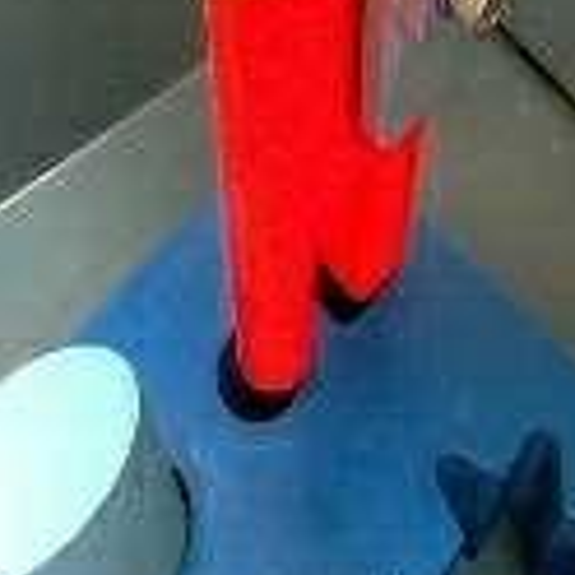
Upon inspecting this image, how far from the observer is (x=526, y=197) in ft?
0.89

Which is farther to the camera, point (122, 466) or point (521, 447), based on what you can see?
point (521, 447)

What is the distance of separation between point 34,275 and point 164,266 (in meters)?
0.09

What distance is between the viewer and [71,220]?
281 mm

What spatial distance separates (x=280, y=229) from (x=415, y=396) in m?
0.06

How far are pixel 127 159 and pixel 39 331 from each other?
6.3cm

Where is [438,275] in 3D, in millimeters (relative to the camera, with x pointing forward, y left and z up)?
(203, -42, 3)

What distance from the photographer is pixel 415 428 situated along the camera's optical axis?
185 mm

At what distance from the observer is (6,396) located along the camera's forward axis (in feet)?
0.46

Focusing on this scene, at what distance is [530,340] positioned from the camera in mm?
193

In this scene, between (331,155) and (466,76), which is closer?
(331,155)

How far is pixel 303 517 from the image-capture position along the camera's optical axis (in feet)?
0.59

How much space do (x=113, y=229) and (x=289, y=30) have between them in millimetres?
177

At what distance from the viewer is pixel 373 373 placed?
19.2 cm

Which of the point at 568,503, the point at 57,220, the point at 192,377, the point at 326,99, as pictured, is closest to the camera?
the point at 326,99

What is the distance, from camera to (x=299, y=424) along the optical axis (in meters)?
0.19

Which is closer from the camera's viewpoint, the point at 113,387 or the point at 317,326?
the point at 113,387

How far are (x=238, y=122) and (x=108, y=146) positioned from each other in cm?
17.9

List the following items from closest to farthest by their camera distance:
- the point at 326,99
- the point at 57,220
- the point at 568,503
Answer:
the point at 326,99 < the point at 568,503 < the point at 57,220

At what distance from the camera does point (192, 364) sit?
19.7cm

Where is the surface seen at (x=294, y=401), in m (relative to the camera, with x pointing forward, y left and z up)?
(0.192, -0.002, -0.022)

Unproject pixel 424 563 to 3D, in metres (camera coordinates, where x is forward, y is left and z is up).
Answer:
(0.172, -0.032, -0.048)

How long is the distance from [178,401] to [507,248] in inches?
5.28
